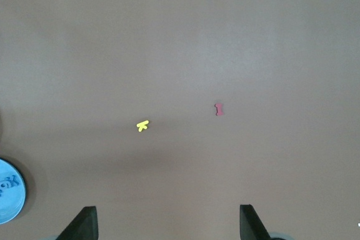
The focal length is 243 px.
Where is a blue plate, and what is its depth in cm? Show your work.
Location: (2, 211)
Edge pixels: (4, 160), (4, 222)
Apparent size = 222 - 160 = 62 px
Real size ≈ 17.8 cm
Distance = focal length * real size / apparent size = 243 * 17.8 / 62 = 69.8 cm
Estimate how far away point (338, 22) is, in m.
0.612
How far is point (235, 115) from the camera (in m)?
0.650
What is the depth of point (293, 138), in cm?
65.8
